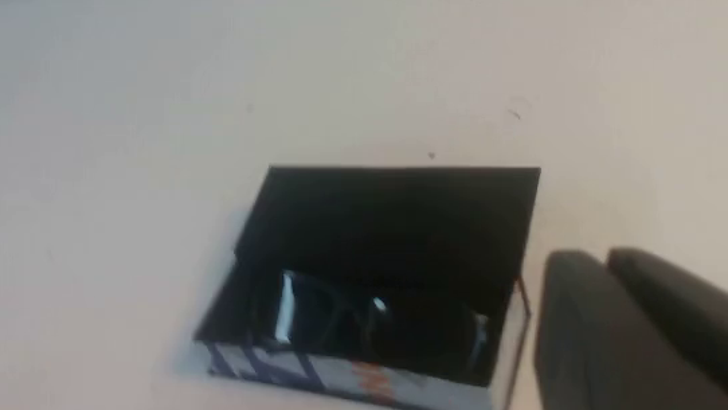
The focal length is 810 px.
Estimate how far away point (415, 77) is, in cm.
59.9
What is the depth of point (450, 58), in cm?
60.1
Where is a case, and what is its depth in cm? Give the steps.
Location: (339, 378)
Edge pixels: (237, 246), (528, 300)
Span in pixels = sqrt((528 - 237)**2 + (300 - 246)**2) = 296 px
Real span ~ 16.4 cm
Depth = focal length * real span / span in pixels = 810 * 16.4 / 296 = 44.9 cm
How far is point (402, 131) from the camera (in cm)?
56.1
